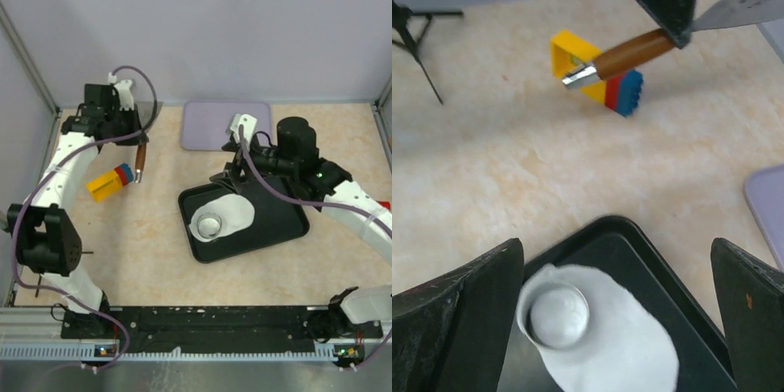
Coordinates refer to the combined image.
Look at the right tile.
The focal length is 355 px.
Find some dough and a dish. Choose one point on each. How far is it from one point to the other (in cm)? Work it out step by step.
Dough: pixel (627, 347), depth ≈ 38.0 cm
Dish: pixel (558, 317), depth ≈ 38.9 cm
Offset in the image plane ≈ 8.2 cm
Depth offset = 38.9 − 38.0 = 0.9 cm
Total distance = √(offset in the image plane² + depth offset²) = √(8.2² + 0.9²) = 8.2 cm
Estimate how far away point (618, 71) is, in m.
0.328
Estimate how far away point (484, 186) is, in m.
0.450
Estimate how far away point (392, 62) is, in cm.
51.7
